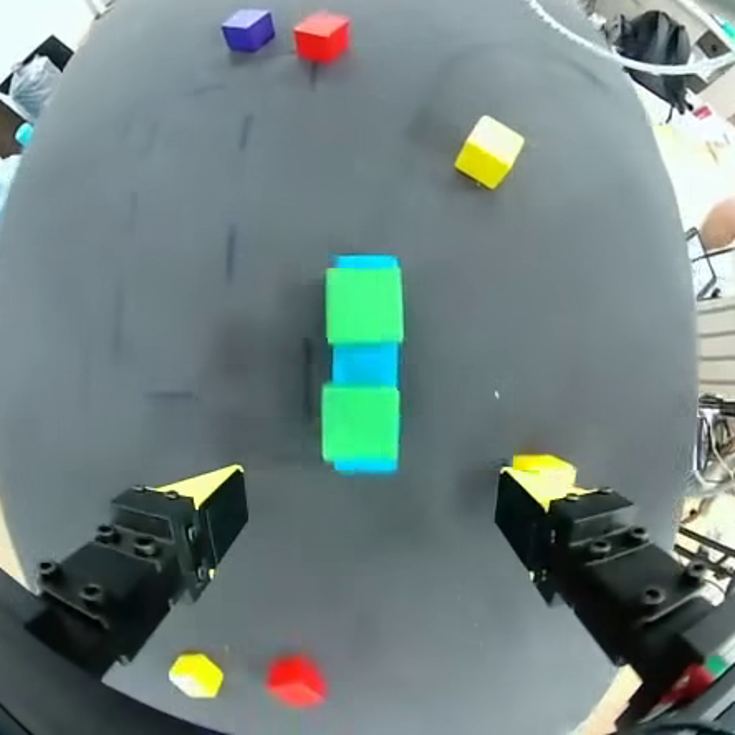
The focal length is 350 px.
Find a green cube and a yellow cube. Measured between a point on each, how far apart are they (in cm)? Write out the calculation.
Green cube: at (363, 297), depth ≈ 13.6 cm
Yellow cube: at (492, 148), depth ≈ 17.4 cm
Difference across the image ≈ 12.4 cm
Depth difference = 17.4 - 13.6 = 3.8 cm
Straight-line distance = sqrt(difference across the image^2 + depth difference^2) = sqrt(12.4^2 + 3.8^2) = 13.0 cm
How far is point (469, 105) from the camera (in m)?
0.209
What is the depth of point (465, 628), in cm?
18.8
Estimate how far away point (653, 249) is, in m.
0.212
